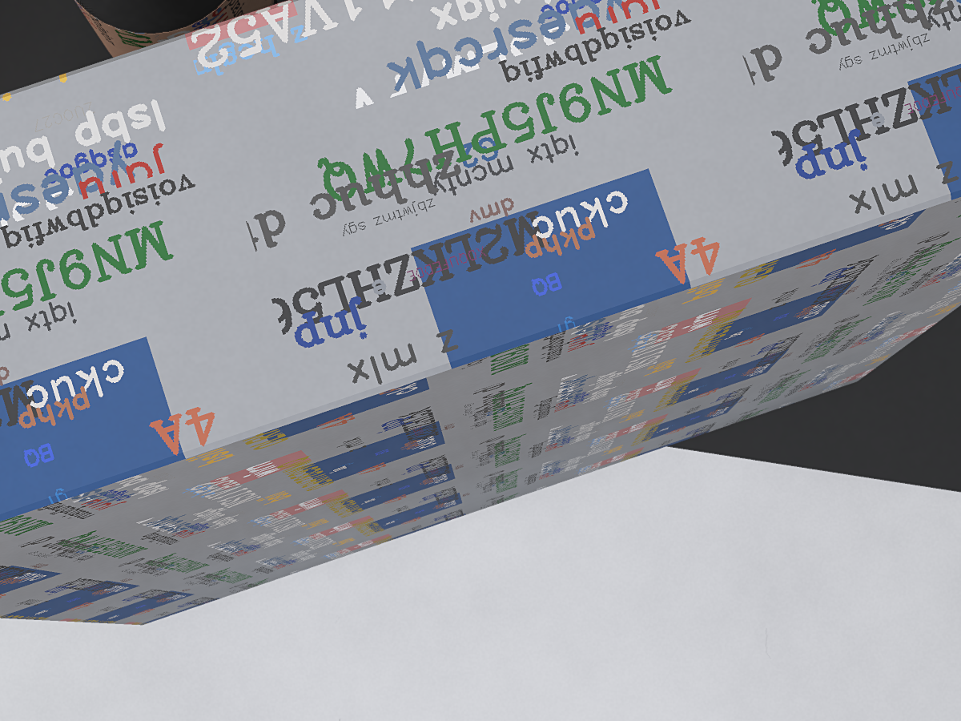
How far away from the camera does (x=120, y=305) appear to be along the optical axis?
0.815 ft

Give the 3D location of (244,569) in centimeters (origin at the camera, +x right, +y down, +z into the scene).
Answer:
(-5.7, 5.0, 44.6)

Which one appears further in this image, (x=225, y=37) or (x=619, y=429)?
(x=619, y=429)

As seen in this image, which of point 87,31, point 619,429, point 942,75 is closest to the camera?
point 942,75

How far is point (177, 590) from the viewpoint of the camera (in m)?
0.438

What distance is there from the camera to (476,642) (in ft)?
1.670

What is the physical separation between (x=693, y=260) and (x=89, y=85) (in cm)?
8.6

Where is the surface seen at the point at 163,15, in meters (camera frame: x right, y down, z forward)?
(-0.078, -0.085, 0.458)

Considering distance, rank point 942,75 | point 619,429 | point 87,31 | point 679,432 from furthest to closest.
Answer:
1. point 87,31
2. point 679,432
3. point 619,429
4. point 942,75

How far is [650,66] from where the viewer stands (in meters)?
0.253

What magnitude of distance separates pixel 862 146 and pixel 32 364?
0.115 metres

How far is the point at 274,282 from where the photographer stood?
249 millimetres

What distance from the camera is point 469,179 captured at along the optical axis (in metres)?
0.250

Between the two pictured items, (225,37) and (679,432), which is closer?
(225,37)

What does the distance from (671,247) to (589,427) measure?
143mm

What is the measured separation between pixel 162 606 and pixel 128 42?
145 mm

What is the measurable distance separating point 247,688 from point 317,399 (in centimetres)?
27.8

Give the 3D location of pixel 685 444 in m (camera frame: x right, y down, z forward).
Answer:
(0.057, 0.023, 0.516)

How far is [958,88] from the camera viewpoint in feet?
0.825

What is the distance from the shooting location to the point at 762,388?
0.438 metres

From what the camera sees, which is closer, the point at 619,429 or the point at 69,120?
the point at 69,120

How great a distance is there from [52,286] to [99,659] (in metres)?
0.280

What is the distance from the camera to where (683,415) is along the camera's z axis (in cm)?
43.6
